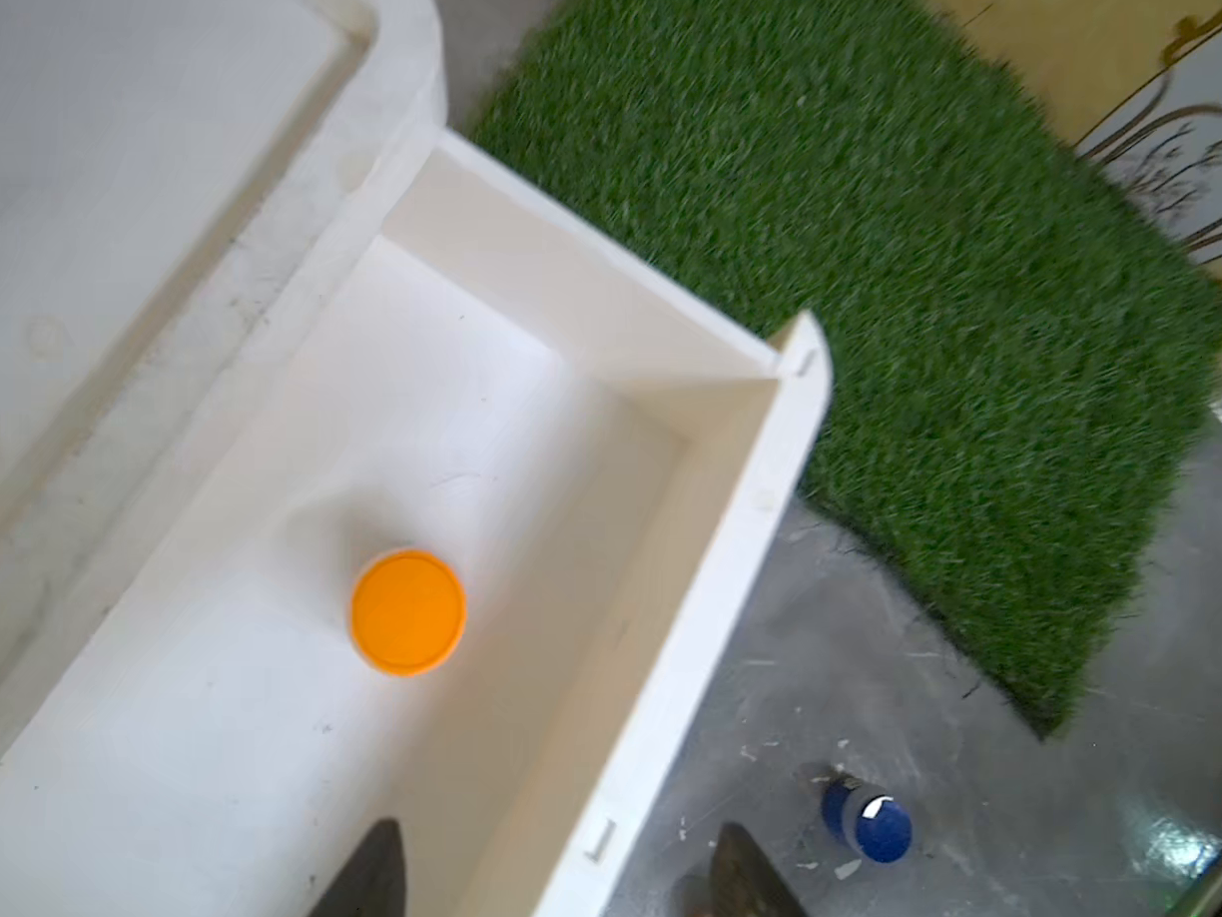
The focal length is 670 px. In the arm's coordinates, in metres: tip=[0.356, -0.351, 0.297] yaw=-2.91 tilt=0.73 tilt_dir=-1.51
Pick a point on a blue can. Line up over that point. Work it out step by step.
Blue can: at (865, 816)
Spot straight below the gripper: (489, 751)
Error right in the picture ≈ 0.204 m
Error up in the picture ≈ -0.047 m
Picture right, in the arm's axes = (cos(yaw), sin(yaw)) = (cos(-2.91), sin(-2.91)) = (-0.973, -0.230)
Picture up, in the arm's axes = (-sin(yaw), cos(yaw)) = (0.230, -0.973)
Move = error right * picture right + error up * picture up = 0.204 * (-0.973, -0.230) + (-0.047) * (0.230, -0.973) = (-0.209, -0.001) m
New position = tip + move = (0.356, -0.351) + (-0.209, -0.001) = (0.147, -0.352) m
Distance to move = sqrt((-0.209)^2 + (-0.001)^2) = 0.209 m
Lined up before the move (within 0.02 m)? 0.209 >= 0.02, so no
